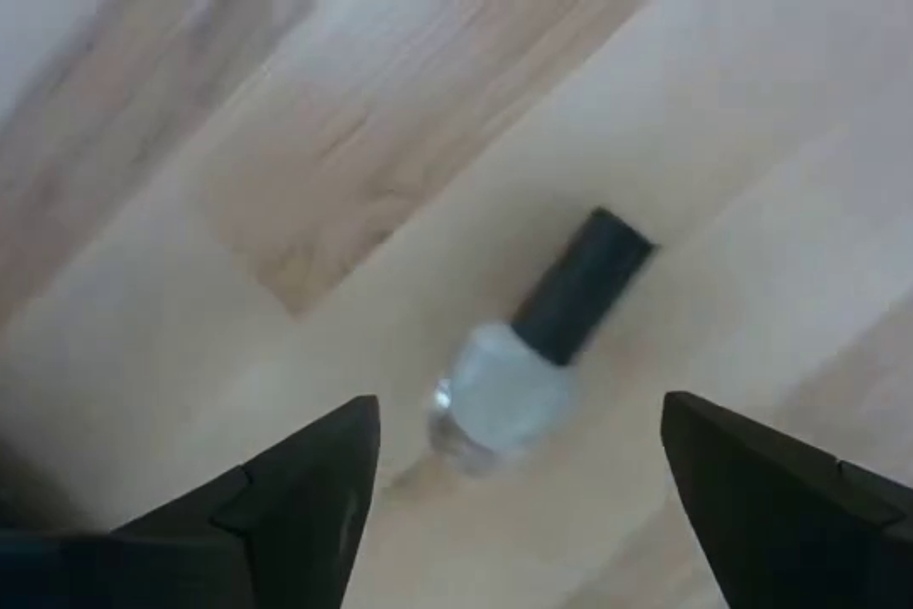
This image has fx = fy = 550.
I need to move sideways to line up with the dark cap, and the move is 0.013m to the right.
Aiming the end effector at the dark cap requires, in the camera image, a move up.
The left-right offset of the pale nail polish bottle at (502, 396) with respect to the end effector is 0.005m to the left.
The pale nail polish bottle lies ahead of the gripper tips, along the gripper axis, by 0.014m.
